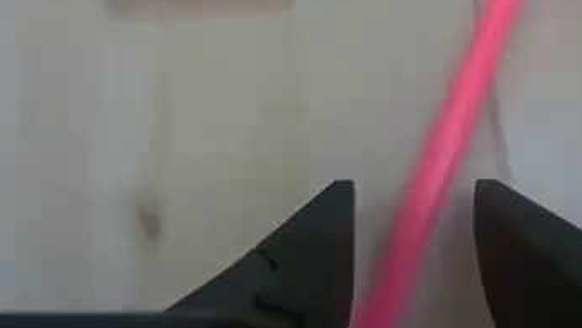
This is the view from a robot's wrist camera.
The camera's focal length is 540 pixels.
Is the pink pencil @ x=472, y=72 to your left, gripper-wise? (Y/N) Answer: N
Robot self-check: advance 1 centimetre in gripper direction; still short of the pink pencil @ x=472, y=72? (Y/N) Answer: Y
